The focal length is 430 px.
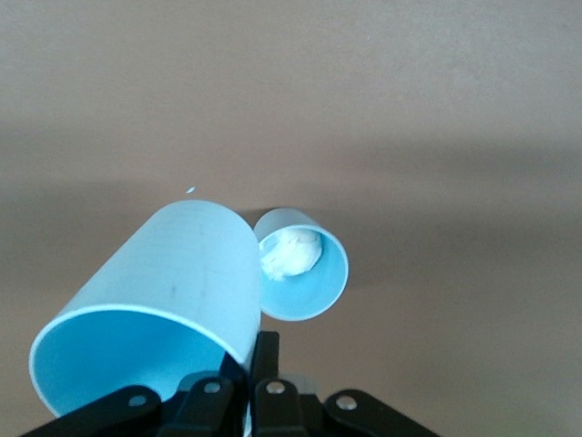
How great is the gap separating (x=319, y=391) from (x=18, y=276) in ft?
1.018

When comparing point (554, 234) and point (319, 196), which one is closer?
point (319, 196)

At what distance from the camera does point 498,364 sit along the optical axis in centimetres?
47.4

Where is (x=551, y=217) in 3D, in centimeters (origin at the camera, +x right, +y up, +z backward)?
(25.8, 0.1, -42.7)

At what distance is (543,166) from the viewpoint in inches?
16.07

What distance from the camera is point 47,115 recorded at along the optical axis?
1.094ft

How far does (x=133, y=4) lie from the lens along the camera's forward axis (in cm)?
31.8

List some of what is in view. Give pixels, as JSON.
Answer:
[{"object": "sky-blue cup", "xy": [150, 320]}]

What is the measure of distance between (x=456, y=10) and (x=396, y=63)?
0.214 ft

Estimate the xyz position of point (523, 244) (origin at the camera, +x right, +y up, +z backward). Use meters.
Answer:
(0.232, -0.026, -0.431)

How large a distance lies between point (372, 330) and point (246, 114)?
0.812ft

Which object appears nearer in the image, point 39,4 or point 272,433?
point 272,433

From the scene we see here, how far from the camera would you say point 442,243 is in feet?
1.371

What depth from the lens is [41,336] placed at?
0.122m

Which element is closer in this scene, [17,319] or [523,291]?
[17,319]

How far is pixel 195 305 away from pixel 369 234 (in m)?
0.300

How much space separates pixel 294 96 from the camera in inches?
14.02

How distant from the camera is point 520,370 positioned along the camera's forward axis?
48.1cm
